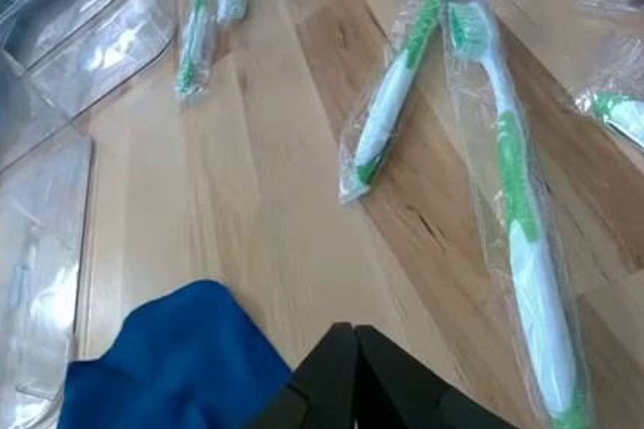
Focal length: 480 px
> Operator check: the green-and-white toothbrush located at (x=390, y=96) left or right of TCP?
Pretty sure it's right.
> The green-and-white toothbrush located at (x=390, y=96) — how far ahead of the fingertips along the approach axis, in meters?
0.132 m along the approach axis.
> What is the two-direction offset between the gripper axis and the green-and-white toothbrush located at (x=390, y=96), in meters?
Shift 0.023 m to the right and 0.055 m up.
